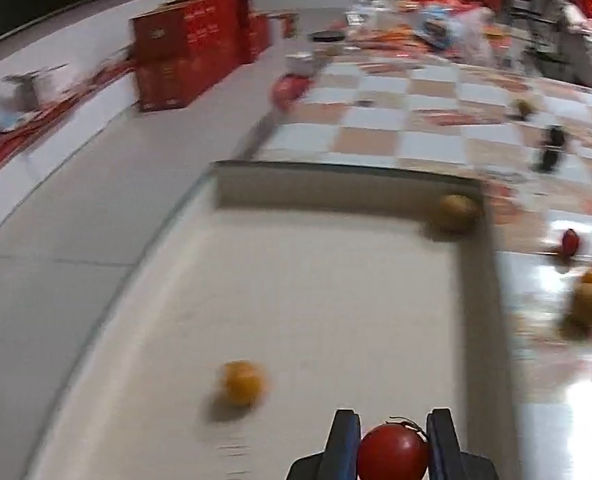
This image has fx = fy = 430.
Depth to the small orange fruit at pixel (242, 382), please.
Along the camera's viewing axis, the small orange fruit at pixel (242, 382) is 18.3 centimetres out.
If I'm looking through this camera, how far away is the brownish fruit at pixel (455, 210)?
Seen from the camera, the brownish fruit at pixel (455, 210) lies at a depth of 27.4 centimetres.
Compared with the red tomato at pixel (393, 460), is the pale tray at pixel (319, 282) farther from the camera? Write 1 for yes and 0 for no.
1
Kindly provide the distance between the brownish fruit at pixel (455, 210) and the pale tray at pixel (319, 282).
Measured in 3D, the distance from the brownish fruit at pixel (455, 210) to the pale tray at pixel (319, 282) is 10.4 centimetres.
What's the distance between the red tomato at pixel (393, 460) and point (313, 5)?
Taking depth into account, the red tomato at pixel (393, 460) and point (313, 5) are 490.2 centimetres apart.
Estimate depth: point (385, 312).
The camera depth at point (385, 312) is 23.2 centimetres.
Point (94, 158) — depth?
Point (94, 158) is at a depth of 182.3 centimetres.
